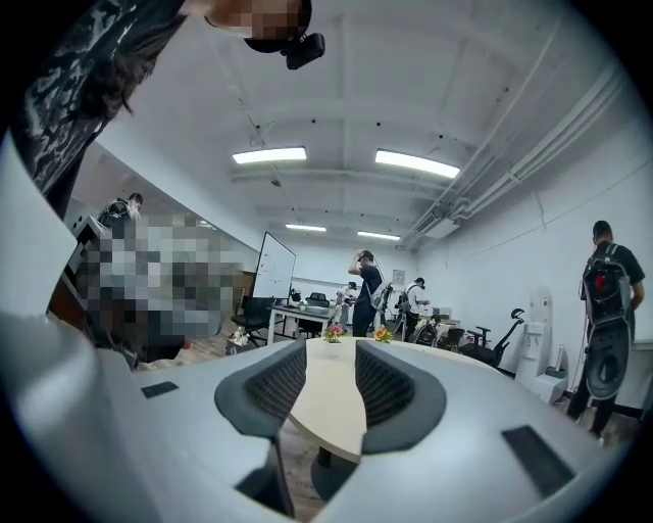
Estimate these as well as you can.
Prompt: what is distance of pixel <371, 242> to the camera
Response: About 5.85m

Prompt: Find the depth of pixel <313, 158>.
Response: About 2.93m

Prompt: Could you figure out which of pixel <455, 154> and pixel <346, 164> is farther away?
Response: Pixel <346, 164>

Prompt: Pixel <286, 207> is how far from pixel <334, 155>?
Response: About 2.71m

